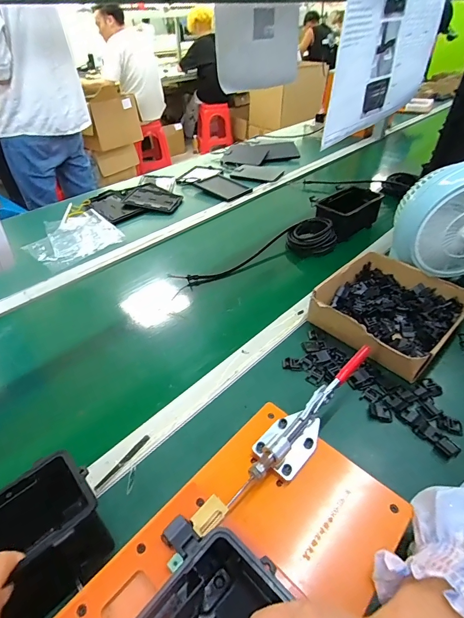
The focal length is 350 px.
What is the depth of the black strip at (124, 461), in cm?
46.0
